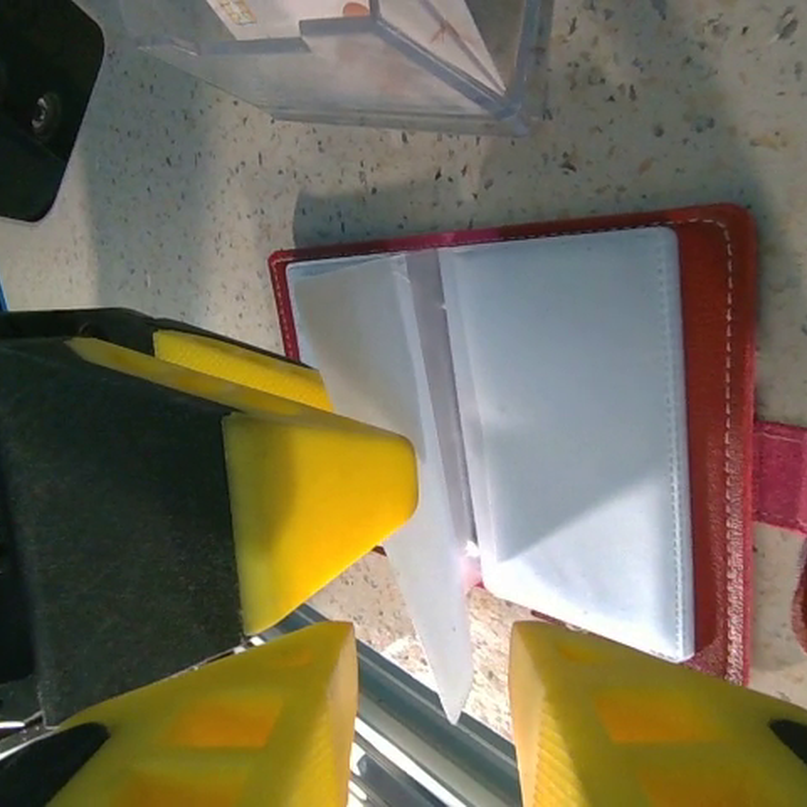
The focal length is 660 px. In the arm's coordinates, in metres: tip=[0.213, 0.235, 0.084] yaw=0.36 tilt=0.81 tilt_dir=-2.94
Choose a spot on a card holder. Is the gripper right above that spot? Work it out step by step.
Card holder: at (572, 421)
Going straight down, the gripper lands at: (664, 499)
Error right in the image: about -0.022 m
Error up in the image: about 0.012 m
Image right, in the arm's axes = (cos(yaw), sin(yaw)) = (cos(0.36), sin(0.36)) = (0.936, 0.352)
Image up, in the arm's axes = (-sin(yaw), cos(yaw)) = (-0.352, 0.936)
Move = error right * image right + error up * image up = -0.022 * (0.936, 0.352) + 0.012 * (-0.352, 0.936) = (-0.025, 0.003) m
Target = tip + move = (0.213, 0.235) + (-0.025, 0.003) = (0.188, 0.238) m
Distance to move = sqrt((-0.025)^2 + 0.003^2) = 0.025 m
Lined up (within 0.02 m)? 0.025 >= 0.02, so no
